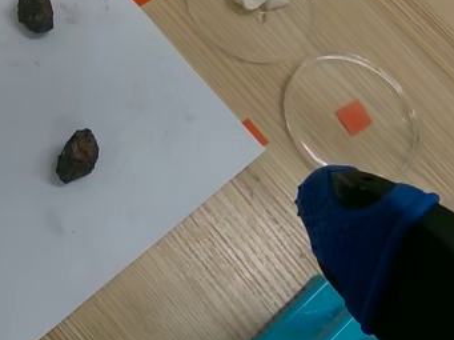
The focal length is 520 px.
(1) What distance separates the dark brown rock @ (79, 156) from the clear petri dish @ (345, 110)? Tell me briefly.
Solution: Straight line: 171 mm.
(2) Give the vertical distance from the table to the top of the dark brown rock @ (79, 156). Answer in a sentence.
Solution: Its top is 16 mm up.
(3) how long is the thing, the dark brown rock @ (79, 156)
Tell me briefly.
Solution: Somewhere around 30 mm.
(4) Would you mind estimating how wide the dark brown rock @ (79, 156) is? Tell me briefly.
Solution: About 17 mm.
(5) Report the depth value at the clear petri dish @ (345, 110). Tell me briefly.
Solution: About 324 mm.
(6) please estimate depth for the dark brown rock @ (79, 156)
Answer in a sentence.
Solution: It's about 264 mm away.
